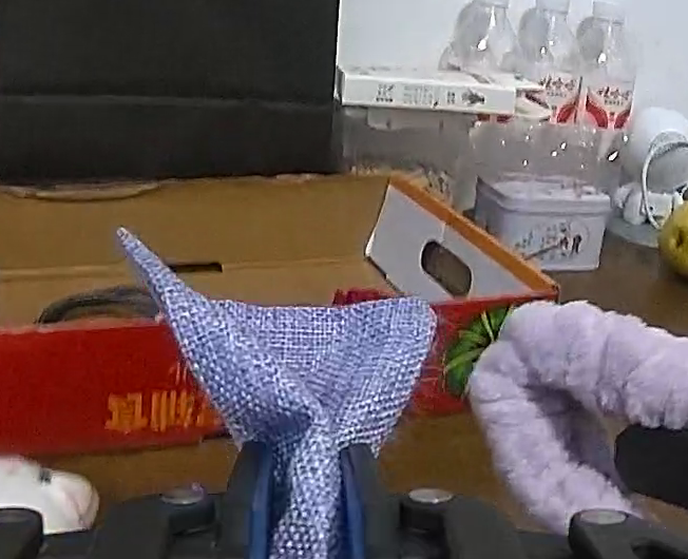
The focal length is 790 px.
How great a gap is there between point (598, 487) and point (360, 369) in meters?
0.067

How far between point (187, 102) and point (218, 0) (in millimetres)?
78

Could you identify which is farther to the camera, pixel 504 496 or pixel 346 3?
pixel 346 3

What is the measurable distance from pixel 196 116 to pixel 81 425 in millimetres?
284

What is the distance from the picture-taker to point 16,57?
517mm

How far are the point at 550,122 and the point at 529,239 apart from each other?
12.8 cm

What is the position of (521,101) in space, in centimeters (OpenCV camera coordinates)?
(13.5, -13.3, 57.5)

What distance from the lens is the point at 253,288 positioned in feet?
1.819

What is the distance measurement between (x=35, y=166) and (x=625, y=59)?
526 millimetres

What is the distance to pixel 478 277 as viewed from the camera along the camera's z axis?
0.485m

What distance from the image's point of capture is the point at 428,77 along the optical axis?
1.894ft

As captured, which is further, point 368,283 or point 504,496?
point 368,283

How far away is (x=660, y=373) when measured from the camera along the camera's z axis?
170 mm

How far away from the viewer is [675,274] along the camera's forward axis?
66.3 cm

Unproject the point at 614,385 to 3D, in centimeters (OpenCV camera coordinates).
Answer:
(6.4, 2.5, 17.7)

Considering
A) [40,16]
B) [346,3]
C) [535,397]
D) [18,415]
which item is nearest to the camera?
[535,397]

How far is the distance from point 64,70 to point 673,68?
591 millimetres

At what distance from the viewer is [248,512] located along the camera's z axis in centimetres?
10.6

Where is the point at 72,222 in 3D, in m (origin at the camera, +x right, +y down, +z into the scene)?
(-0.190, -0.040, 0.529)

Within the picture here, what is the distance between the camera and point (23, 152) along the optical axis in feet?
1.777

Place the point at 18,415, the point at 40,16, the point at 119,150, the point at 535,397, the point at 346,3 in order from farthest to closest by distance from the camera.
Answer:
the point at 346,3 > the point at 119,150 > the point at 40,16 > the point at 18,415 > the point at 535,397

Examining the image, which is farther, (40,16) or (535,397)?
(40,16)

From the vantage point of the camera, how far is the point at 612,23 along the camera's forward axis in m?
0.683
